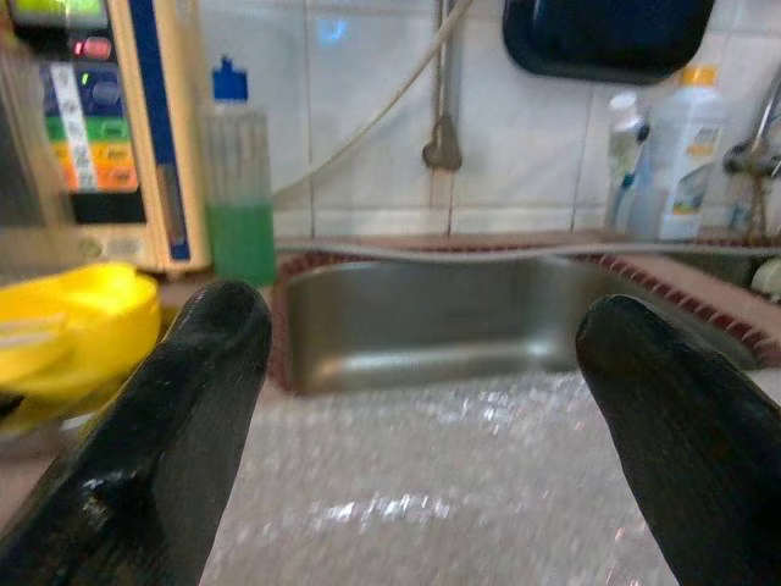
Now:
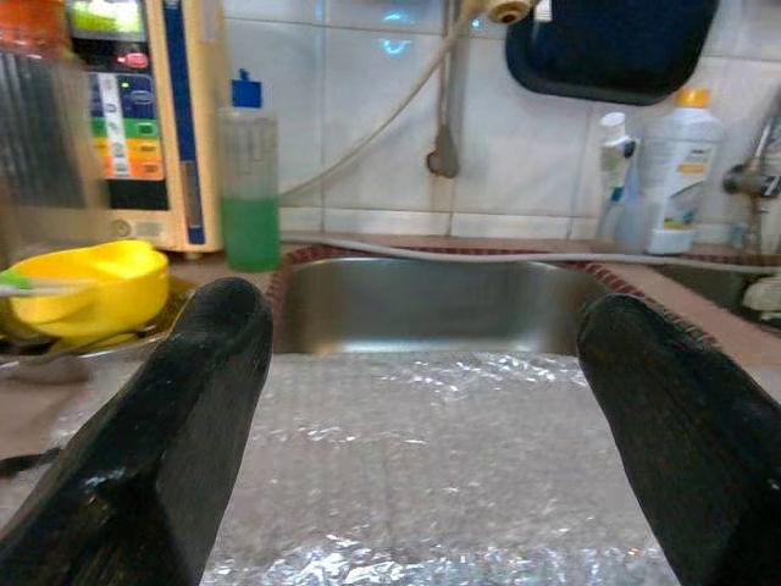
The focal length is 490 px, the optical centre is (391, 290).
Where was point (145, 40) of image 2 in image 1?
[107, 25]
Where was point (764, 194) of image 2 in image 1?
[770, 174]
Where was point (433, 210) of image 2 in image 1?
[432, 207]
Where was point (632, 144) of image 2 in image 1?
[647, 127]
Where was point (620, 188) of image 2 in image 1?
[632, 174]
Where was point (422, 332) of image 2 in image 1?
[430, 339]
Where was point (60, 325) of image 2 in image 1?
[35, 380]
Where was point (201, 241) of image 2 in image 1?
[187, 257]
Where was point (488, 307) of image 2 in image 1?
[498, 307]
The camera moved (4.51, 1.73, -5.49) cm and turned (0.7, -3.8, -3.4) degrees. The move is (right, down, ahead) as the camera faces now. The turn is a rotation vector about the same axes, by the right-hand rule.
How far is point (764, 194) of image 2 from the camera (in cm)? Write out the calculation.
In image 1: (770, 174)
Lens distortion: small
With the camera's turn undone = (770, 174) rotated by (-0.7, 3.8, 3.4) degrees = (830, 199)
Disparity in x = 830 - 764 = 66 px
Pixels from centre = 830 - 391 = 439 px
Depth = (focal length × move right - pixels from centre × move ahead) / disparity = (490 × 4.51 - 439 × (-5.49)) / 66 = (2209.9 - (-2410.11)) / 66 = 4620.01 / 66 = 70.0 cm
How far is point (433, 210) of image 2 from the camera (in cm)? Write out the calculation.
In image 1: (432, 207)
Lens distortion: small
With the camera's turn undone = (432, 207) rotated by (-0.7, 3.8, 3.4) degrees = (470, 216)
Disparity in x = 470 - 433 = 37 px
Pixels from centre = 470 - 391 = 79 px
Depth = (focal length × move right - pixels from centre × move ahead) / disparity = (490 × 4.51 - 79 × (-5.49)) / 37 = (2209.9 - (-433.71)) / 37 = 2643.61 / 37 = 71.4 cm
